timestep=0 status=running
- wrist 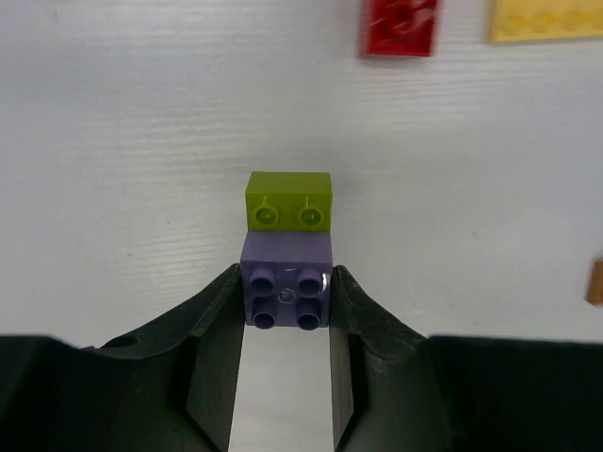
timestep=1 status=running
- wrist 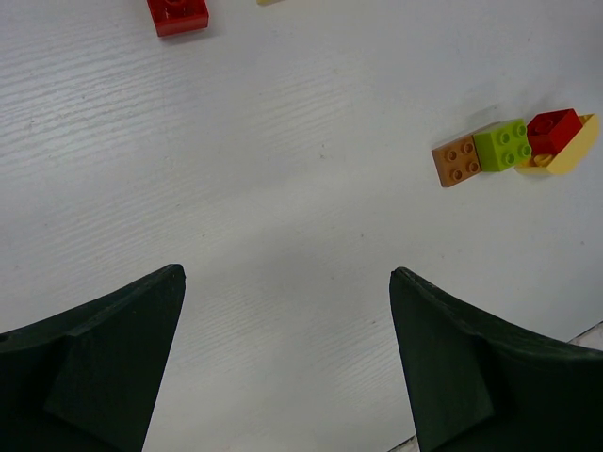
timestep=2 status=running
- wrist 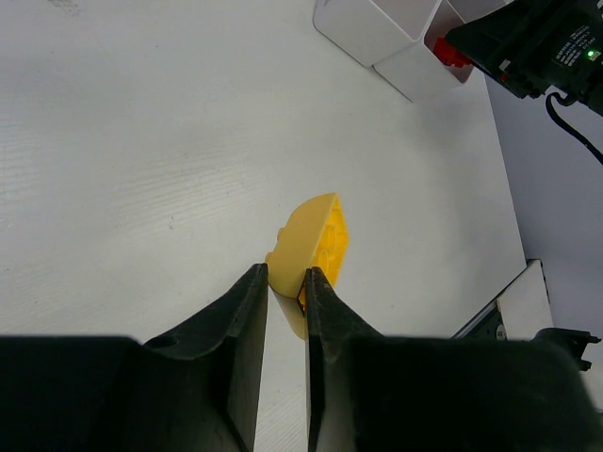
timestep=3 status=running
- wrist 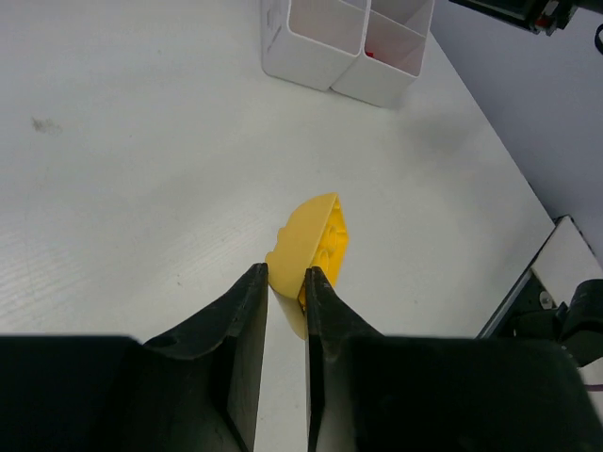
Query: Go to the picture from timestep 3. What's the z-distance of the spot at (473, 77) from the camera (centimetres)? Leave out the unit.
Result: 66.7
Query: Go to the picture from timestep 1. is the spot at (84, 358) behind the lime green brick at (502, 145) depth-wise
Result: No
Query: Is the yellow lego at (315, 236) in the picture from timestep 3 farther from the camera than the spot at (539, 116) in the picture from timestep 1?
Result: No
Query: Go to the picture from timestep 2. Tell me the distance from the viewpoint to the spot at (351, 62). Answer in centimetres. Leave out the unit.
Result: 42.7
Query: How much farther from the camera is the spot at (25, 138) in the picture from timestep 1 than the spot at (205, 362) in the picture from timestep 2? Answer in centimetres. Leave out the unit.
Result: 15.4
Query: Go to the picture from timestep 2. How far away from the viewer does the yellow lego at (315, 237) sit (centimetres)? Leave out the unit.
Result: 15.4
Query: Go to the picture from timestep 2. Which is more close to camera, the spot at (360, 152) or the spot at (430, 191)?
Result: spot at (360, 152)
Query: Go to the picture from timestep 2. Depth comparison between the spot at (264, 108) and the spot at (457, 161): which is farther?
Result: spot at (457, 161)
